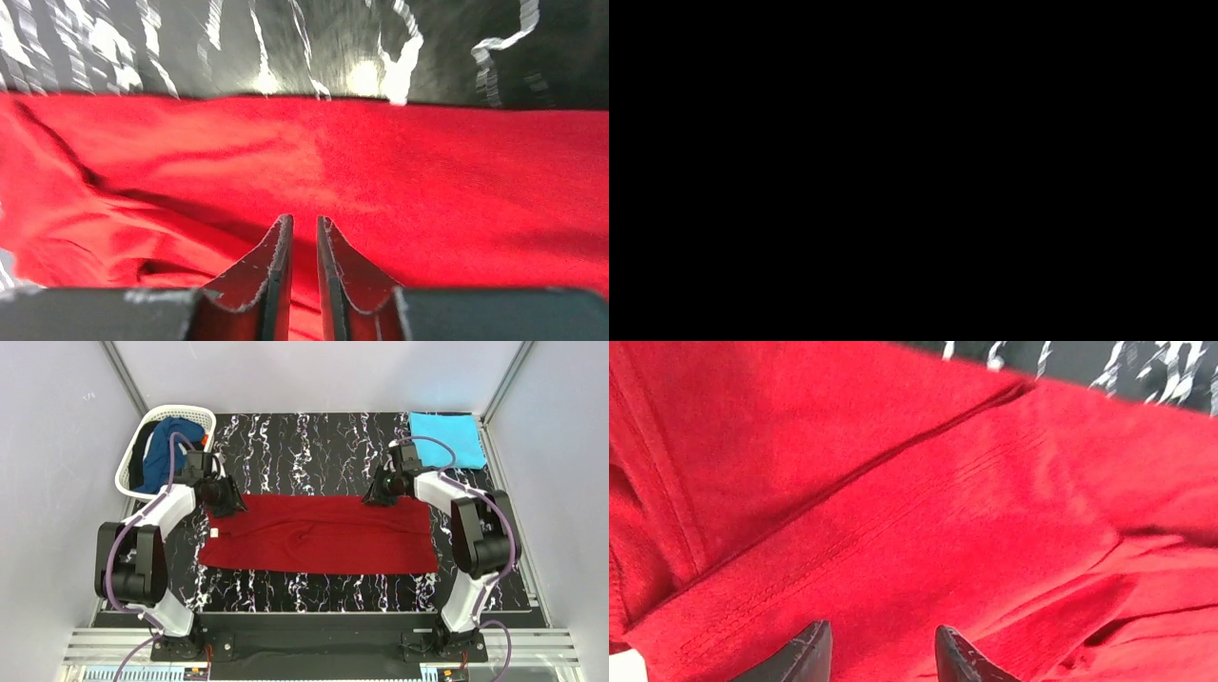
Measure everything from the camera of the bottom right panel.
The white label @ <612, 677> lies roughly 105 mm from the fingertips.
